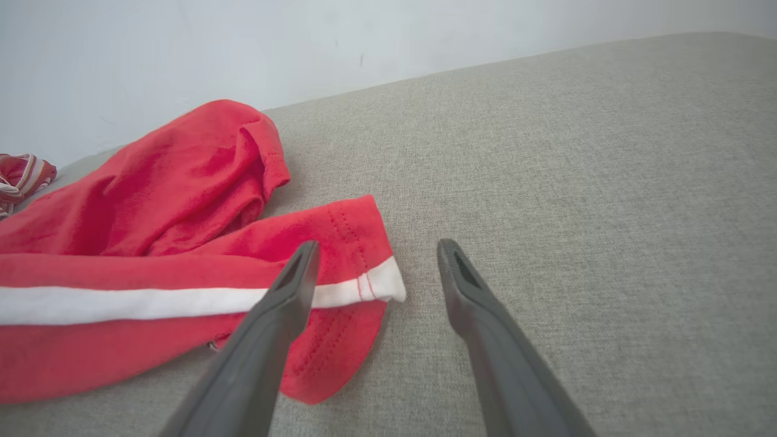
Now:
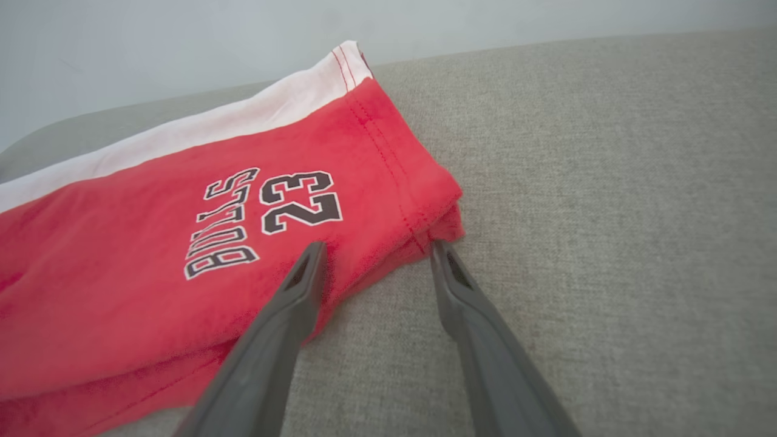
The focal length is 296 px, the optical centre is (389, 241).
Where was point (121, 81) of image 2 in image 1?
[139, 113]
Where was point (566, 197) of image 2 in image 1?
[405, 111]
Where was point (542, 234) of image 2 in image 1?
[392, 122]
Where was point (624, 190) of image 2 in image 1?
[428, 106]
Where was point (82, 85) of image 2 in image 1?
[103, 117]
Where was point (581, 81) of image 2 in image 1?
[427, 80]
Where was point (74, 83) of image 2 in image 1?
[97, 115]
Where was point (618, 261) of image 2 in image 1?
[418, 123]
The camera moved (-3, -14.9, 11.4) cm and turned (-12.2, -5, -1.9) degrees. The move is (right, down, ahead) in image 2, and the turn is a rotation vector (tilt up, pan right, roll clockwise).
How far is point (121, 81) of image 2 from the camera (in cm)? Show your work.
Same point in image 1: (139, 113)
Lens distortion: too large to triangulate
Depth ≈ 45.2 cm
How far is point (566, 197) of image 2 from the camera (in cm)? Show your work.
Same point in image 1: (405, 111)
Lens distortion: small
With the camera's turn undone = (405, 111) rotated by (12.2, 5, 1.9) degrees = (441, 26)
Disparity in y = 26 − 197 = -171 px
Pixels from centre = 26 − 241 = -215 px
Depth = (focal length × move down − pixels from centre × move ahead) / disparity = (296 × (-14.9) − (-215) × 11.4) / (-171) = (-4410.4 − (-2451)) / (-171) = -1959.4 / (-171) = 11.5 cm
